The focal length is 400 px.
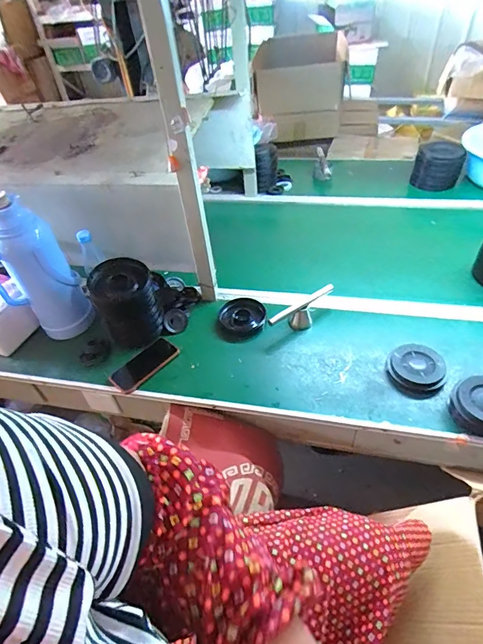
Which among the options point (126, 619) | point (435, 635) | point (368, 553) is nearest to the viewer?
point (126, 619)

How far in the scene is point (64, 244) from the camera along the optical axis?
3.573ft

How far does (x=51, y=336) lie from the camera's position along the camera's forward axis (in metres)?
1.025

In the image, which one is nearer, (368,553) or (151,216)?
(368,553)

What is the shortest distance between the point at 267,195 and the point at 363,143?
0.866m

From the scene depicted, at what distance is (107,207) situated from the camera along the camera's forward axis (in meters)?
0.995

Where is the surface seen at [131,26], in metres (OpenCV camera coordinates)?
(-0.409, -1.105, 1.478)

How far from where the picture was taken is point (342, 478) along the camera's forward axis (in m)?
1.459

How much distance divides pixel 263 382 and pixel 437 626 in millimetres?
507

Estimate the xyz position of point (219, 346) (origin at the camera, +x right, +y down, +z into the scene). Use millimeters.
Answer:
(-55, 62, 981)

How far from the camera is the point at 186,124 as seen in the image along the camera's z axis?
78.5 cm

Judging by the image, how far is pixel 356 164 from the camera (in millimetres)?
1638

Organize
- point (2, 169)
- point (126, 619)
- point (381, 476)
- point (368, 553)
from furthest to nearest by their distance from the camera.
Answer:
point (381, 476)
point (2, 169)
point (368, 553)
point (126, 619)

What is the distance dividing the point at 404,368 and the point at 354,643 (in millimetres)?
521

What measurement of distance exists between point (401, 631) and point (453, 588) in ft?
0.373

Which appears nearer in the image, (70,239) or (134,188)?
(134,188)

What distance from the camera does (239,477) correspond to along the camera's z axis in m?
0.819

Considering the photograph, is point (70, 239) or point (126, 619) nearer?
point (126, 619)

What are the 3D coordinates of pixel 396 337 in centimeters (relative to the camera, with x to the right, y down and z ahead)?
(36.9, 3.7, 94.3)

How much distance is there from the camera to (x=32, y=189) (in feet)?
3.138

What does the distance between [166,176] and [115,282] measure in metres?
0.270

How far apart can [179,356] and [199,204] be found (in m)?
0.368

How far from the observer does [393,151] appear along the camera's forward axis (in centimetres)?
202.1
